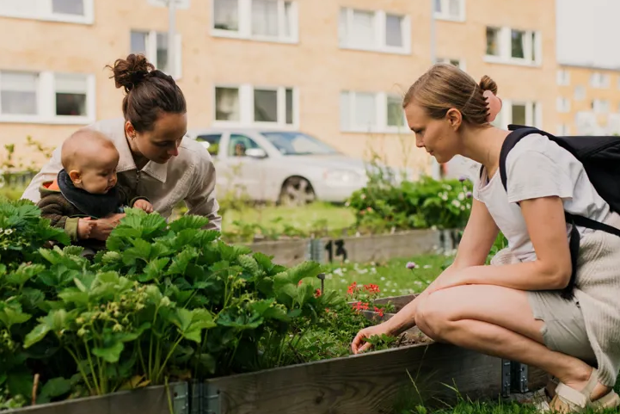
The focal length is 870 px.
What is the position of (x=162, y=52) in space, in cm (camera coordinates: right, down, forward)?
(-388, -408, 2283)

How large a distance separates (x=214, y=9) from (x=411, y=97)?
20652 millimetres

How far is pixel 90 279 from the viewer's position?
113 inches

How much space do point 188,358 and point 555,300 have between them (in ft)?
4.79

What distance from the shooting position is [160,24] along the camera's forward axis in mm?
22259

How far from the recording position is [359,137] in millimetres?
25586

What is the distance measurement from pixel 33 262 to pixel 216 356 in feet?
2.52

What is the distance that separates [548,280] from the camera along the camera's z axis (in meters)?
3.34

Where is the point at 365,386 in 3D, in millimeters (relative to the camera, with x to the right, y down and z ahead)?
(216, 696, 3371)

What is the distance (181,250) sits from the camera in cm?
310

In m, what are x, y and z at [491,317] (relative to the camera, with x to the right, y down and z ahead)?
(0.71, 0.43, 3.42)

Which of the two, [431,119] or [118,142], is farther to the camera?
[118,142]

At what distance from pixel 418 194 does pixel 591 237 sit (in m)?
6.02

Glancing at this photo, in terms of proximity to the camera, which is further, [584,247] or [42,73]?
[42,73]

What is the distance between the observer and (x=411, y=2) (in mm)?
27305

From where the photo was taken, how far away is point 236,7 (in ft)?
77.6

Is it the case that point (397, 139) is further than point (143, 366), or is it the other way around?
point (397, 139)

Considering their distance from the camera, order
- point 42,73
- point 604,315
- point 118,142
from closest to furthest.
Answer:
point 604,315, point 118,142, point 42,73

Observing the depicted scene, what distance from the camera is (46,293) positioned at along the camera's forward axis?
9.89 feet

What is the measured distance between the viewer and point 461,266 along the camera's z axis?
3888mm

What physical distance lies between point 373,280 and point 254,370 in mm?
3909

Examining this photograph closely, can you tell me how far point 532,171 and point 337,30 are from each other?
2271cm

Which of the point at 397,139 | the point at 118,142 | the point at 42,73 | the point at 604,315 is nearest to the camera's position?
the point at 604,315
